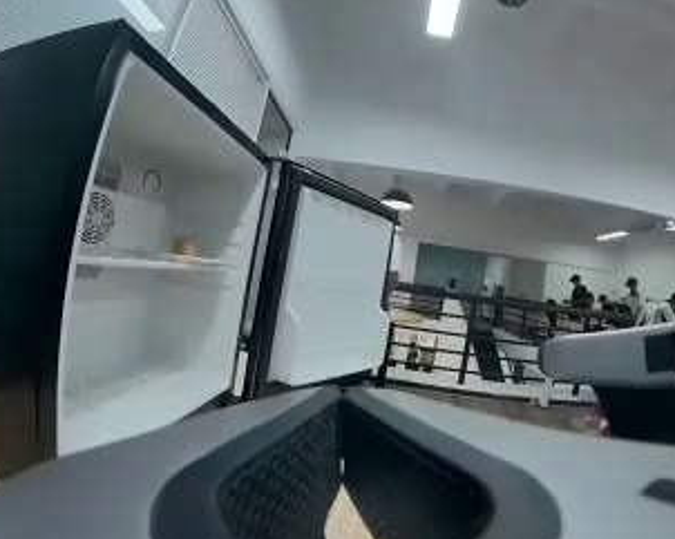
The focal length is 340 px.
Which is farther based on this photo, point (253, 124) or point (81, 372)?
point (253, 124)

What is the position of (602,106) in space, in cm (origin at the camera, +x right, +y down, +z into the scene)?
(262.0, -152.3, 258.7)

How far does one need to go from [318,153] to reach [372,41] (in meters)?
1.15

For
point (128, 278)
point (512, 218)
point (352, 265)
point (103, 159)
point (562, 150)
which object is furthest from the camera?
point (512, 218)

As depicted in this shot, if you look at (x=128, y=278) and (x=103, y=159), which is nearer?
(x=103, y=159)

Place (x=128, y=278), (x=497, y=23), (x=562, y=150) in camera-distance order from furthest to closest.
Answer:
(x=562, y=150), (x=497, y=23), (x=128, y=278)

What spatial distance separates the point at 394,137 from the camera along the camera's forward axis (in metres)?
3.01

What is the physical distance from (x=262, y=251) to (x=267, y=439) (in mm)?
562

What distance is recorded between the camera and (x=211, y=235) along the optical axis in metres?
0.62

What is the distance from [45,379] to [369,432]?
296 millimetres

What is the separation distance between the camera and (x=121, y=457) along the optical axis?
6.6 centimetres

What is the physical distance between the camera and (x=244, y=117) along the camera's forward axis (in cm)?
210.3

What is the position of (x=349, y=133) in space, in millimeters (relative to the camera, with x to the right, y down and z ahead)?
(123, -1313, 3082)

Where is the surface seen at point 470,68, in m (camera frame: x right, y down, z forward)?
(1.237, -1.815, 2.651)

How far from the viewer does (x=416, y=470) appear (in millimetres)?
79

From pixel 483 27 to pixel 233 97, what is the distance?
1.98 m

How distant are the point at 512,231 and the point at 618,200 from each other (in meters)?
1.42

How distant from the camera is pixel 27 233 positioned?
9.12 inches

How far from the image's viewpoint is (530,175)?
2.82 m

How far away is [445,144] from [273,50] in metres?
1.74

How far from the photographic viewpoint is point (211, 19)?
1.43m

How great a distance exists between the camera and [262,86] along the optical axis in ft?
7.37

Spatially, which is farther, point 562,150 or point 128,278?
point 562,150
